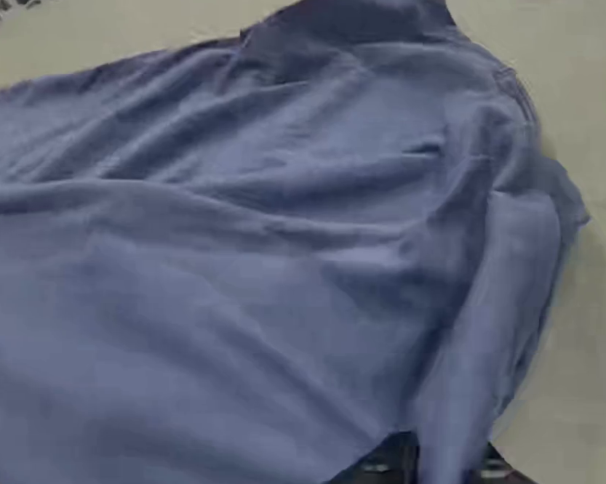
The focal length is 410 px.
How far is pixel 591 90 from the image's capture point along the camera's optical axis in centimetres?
24.2

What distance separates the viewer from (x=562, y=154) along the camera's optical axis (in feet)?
0.639

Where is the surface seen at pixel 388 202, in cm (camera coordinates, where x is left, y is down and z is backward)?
(-3.6, -1.7, -17.4)

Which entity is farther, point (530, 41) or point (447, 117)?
point (530, 41)

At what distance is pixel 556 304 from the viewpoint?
0.136m

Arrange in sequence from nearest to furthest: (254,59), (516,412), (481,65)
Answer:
1. (516,412)
2. (481,65)
3. (254,59)

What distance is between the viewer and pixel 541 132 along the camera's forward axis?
0.689ft

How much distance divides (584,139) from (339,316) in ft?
0.616

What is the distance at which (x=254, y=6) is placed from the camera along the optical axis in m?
0.440

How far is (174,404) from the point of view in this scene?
13.3 centimetres

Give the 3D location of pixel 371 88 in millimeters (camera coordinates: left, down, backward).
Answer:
(-39, -98, -251)

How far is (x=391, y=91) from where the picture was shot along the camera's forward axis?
0.806 ft

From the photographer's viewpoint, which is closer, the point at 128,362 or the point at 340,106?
the point at 128,362

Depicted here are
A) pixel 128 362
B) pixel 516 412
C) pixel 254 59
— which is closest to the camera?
pixel 516 412

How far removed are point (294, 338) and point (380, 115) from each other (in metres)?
0.147

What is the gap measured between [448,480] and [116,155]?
0.251m

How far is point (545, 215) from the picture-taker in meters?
0.130

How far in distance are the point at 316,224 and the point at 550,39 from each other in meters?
0.325

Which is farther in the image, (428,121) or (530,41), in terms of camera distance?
(530,41)

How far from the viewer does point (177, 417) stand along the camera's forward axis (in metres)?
0.131

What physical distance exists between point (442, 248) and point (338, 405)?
63 mm

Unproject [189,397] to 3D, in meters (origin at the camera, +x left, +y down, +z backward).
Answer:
(0.040, 0.050, -0.132)

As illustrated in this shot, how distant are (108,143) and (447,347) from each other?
247 mm
